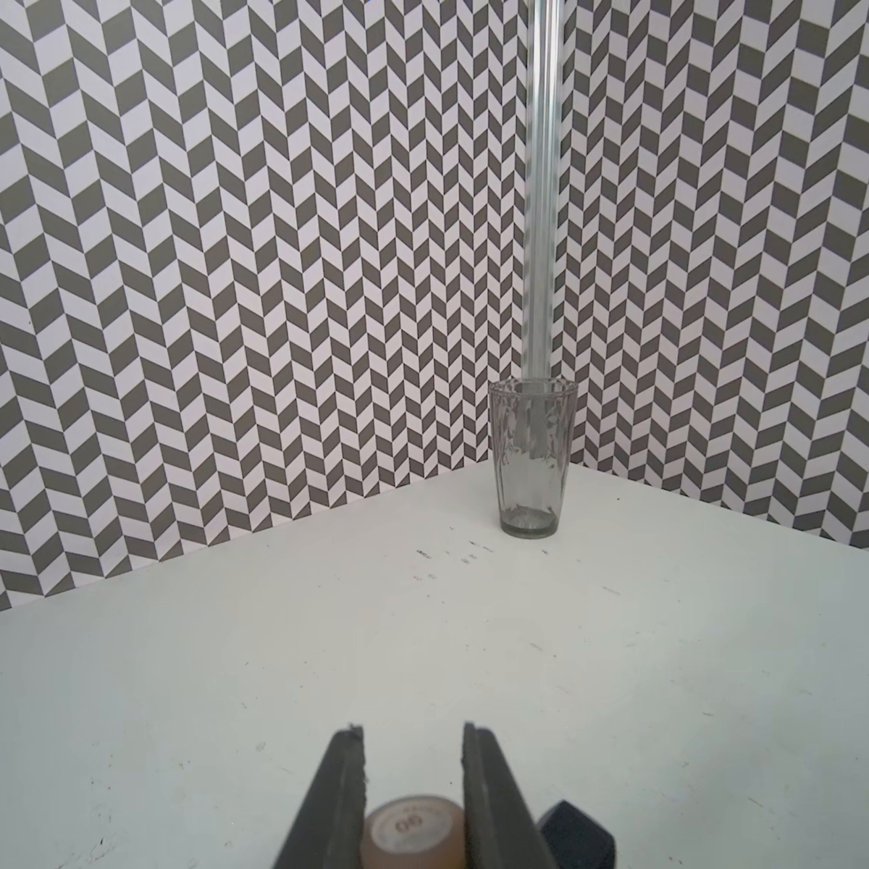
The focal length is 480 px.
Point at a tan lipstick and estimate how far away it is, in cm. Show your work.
Pixel: (415, 835)
Edges: (363, 831), (464, 831)
Apparent size = 464 − 363 = 101 px
Real size ≈ 1.5 cm
Distance from the camera = focal length × real size / apparent size = 480 × 1.5 / 101 = 7.1 cm
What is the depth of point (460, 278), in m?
0.640
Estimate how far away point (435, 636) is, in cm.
35.0
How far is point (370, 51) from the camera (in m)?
0.512
